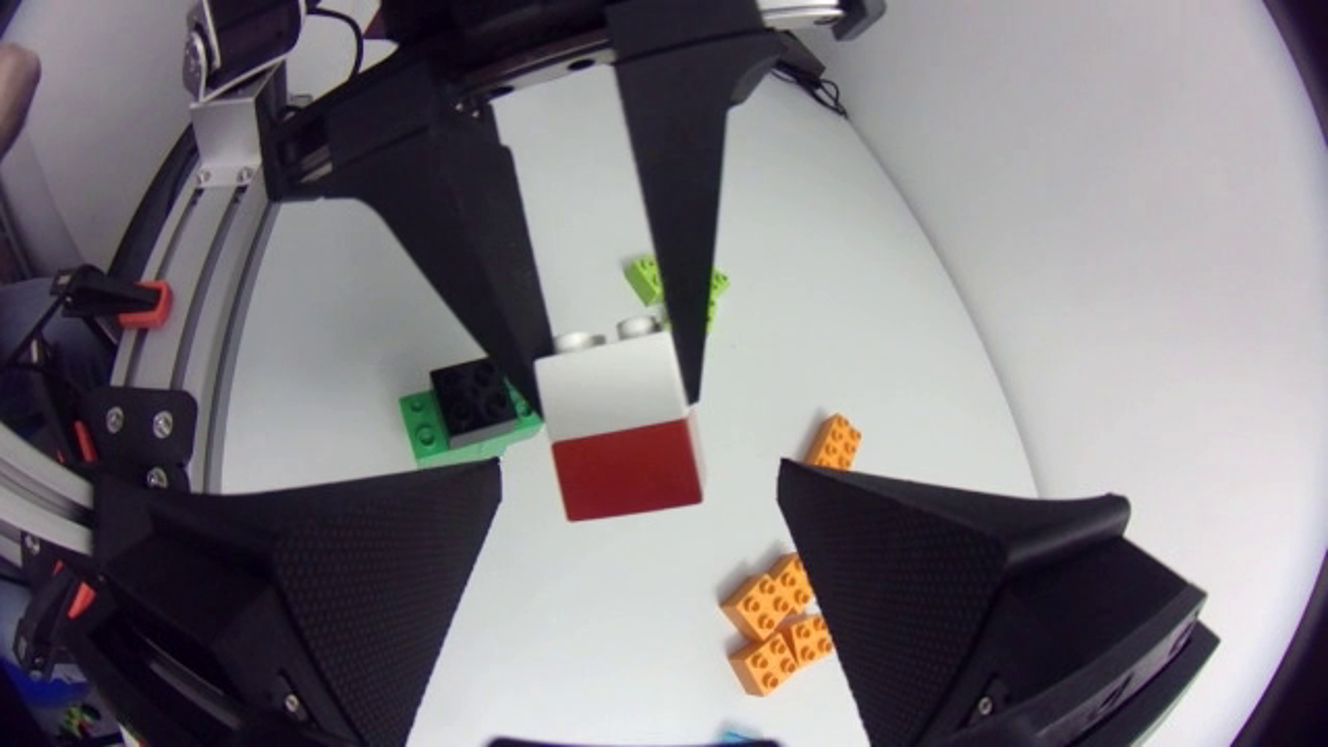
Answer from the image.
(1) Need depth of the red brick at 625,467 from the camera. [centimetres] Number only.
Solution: 10.1
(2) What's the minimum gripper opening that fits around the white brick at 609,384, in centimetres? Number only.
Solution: 1.8
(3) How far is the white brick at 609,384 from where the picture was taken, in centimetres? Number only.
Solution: 10.2
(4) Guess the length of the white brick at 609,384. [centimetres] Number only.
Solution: 3.1
